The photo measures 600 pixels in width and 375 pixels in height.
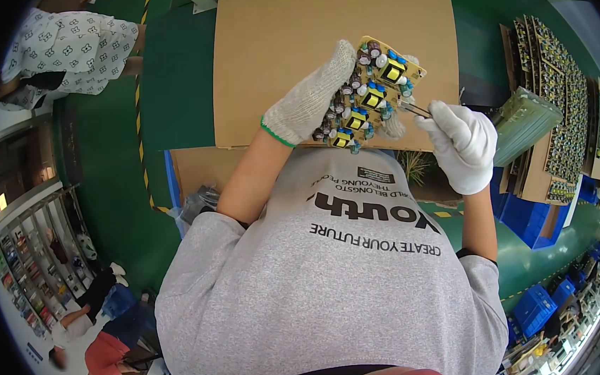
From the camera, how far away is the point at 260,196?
0.965ft

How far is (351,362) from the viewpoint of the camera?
117 millimetres

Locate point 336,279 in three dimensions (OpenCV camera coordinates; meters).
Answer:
(0.030, 0.078, 0.173)

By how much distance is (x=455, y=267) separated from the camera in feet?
0.565

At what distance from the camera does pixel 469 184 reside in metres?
0.188

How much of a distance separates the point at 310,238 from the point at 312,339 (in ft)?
0.298

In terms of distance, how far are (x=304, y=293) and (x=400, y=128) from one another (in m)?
0.179

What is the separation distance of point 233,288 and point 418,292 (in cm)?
16.1

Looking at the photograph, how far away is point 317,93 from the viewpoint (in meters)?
0.172

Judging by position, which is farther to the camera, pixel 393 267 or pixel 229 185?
pixel 229 185

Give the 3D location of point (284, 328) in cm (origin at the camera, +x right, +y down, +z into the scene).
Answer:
(-1.3, 10.5, 13.8)

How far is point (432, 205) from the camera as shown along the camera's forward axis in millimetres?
784

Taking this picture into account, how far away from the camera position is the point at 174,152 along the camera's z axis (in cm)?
70.1

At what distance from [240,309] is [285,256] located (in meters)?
0.061

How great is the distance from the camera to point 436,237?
194mm

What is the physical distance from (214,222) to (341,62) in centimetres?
24.1

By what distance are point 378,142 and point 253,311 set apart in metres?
0.369

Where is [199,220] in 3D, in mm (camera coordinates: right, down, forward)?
(-136, 44, 270)

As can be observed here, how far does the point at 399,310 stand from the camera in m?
0.149
